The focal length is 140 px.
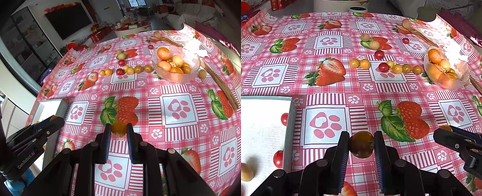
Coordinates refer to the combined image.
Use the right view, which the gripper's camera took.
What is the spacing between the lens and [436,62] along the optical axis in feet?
0.98

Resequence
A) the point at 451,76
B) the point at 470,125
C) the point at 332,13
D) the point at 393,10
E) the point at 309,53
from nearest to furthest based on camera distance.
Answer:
the point at 470,125 → the point at 451,76 → the point at 309,53 → the point at 332,13 → the point at 393,10

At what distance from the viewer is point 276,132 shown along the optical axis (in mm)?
187

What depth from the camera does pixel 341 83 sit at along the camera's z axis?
269 millimetres

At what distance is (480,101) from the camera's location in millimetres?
288

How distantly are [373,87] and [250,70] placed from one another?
29.3 centimetres

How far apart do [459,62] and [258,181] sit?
1.584 ft

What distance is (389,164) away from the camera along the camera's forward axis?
3.36 inches

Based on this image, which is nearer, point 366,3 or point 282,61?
point 282,61

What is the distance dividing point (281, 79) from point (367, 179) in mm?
242

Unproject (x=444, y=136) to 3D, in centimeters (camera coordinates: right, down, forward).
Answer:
(9.5, 4.3, 14.2)

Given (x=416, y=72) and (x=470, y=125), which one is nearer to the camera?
(x=470, y=125)

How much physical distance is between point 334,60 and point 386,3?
3163mm

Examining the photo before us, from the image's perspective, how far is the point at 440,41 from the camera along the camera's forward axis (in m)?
0.47

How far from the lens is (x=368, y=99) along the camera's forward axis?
0.827ft

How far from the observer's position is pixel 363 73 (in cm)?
29.6

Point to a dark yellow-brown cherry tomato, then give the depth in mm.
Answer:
[361,145], 113 mm

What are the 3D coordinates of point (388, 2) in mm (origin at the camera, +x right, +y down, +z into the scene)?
(613, -2170, 2733)

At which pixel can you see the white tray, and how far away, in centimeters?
(243, 108), 19.5 centimeters
